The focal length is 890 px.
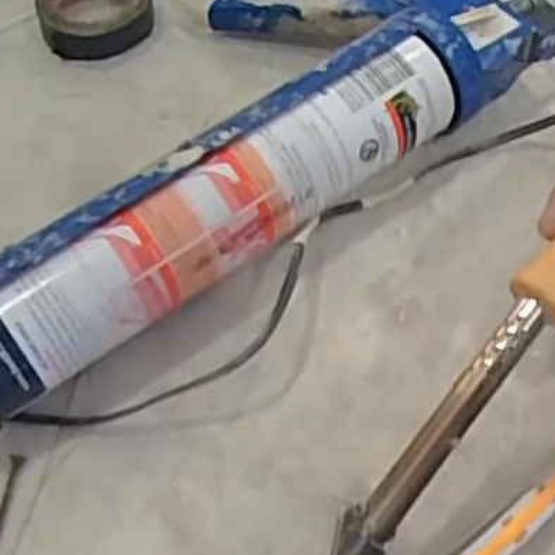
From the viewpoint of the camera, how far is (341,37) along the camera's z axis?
0.404 meters

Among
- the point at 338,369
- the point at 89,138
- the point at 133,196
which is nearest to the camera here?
the point at 133,196

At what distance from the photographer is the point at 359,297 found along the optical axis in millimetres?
360

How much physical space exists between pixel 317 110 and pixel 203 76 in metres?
0.091

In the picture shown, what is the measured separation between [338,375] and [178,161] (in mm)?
102

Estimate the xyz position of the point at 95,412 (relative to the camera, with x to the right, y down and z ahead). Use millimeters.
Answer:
(-68, 50, 333)

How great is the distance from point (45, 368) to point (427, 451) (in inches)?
5.11

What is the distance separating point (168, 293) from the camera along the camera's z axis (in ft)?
1.049

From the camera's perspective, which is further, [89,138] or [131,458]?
[89,138]

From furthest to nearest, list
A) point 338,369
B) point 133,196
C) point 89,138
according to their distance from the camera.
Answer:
point 89,138 → point 338,369 → point 133,196

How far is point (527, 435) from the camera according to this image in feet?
1.106

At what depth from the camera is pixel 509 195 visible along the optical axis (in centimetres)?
38.0

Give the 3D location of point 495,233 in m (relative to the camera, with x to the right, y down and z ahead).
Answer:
(0.090, -0.018, 0.371)

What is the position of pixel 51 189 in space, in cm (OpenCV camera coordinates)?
(-9.6, -3.7, 37.6)

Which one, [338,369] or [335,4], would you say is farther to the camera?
[335,4]

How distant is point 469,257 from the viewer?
0.367 meters

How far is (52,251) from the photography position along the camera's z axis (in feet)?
1.000

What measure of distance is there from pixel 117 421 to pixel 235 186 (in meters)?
0.098

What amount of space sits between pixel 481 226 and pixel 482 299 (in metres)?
0.034

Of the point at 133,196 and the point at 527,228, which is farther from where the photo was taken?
the point at 527,228

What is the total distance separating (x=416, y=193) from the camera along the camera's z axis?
38.1 centimetres

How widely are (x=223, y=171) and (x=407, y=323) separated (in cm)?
9.7

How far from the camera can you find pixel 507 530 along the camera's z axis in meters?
0.299
